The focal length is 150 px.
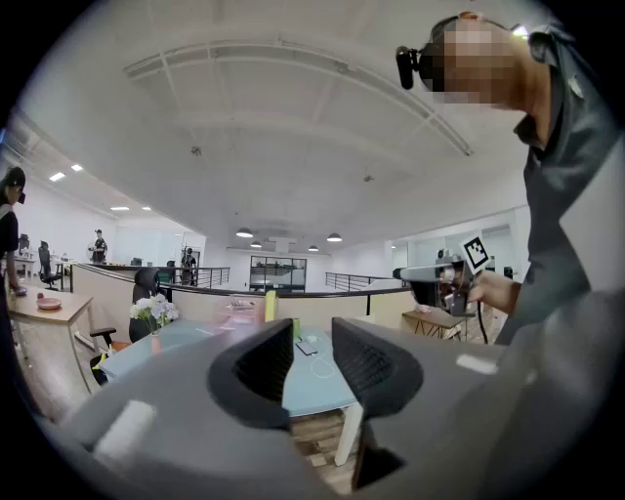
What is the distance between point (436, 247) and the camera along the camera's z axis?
4326 millimetres

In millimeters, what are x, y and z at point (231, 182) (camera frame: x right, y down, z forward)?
(-2304, -1829, 3564)

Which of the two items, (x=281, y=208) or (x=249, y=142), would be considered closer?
(x=249, y=142)

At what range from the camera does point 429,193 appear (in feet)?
9.498

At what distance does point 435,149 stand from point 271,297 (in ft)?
12.324

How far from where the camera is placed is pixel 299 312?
1.189 m

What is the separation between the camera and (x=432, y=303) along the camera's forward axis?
26.8 centimetres

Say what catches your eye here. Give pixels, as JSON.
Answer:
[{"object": "table", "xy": [179, 332]}]

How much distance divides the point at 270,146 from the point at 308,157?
0.813 meters

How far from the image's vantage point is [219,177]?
329.6 centimetres

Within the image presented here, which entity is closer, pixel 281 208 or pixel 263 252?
pixel 281 208

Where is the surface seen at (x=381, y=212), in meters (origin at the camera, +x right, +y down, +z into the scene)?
(2.109, -1.138, 4.395)

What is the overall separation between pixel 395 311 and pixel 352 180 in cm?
321.9

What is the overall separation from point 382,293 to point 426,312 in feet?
2.227

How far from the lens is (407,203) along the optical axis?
347.4cm

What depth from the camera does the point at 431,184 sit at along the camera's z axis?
9.275 feet

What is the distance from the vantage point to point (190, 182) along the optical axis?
279.4cm

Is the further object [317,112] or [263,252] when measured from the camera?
[263,252]
